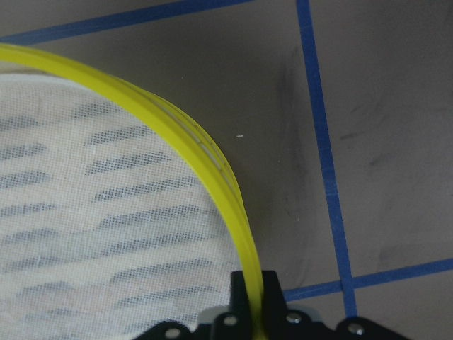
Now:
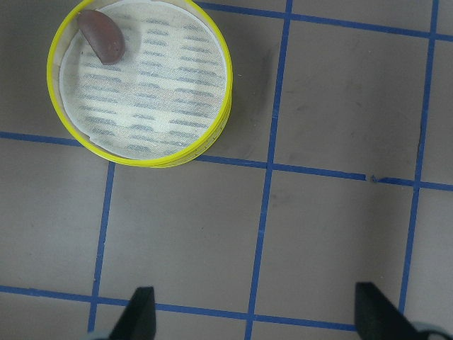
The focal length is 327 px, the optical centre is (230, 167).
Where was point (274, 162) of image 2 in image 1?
[354, 275]
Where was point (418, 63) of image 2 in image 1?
out of view
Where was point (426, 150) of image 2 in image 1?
out of view
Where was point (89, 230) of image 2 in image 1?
out of view
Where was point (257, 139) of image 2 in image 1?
[311, 245]
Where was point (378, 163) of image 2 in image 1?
out of view
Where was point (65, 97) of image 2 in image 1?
out of view
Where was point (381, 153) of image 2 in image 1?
out of view
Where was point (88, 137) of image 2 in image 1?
out of view
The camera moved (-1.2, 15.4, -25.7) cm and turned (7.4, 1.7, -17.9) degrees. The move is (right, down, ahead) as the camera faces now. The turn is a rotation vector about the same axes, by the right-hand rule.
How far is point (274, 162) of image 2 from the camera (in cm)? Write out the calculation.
Same point in image 1: (354, 275)
Lens distortion: small
With the camera's turn undone = (354, 275) rotated by (-7.4, -1.7, 17.9) degrees = (303, 356)
Disparity in y = 356 - 162 = 194 px
Pixels from centre = 356 - 167 = 189 px
Depth = (focal length · move down - pixels from centre · move ahead) / disparity = (327 · 15.4 - 189 · (-25.7)) / 194 = (5035.8 - (-4857.3)) / 194 = 9893.1 / 194 = 51.0 cm
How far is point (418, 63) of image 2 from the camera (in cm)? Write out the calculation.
Same point in image 1: out of view, so can't triangulate
Depth by eye ≈ 51.6 cm
